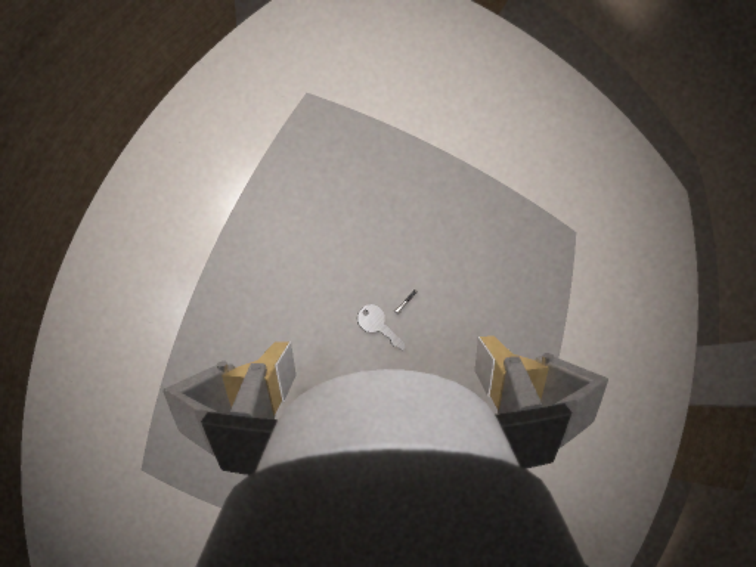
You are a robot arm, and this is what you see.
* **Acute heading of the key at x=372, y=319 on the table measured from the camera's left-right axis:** 33 deg
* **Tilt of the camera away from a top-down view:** 17 deg
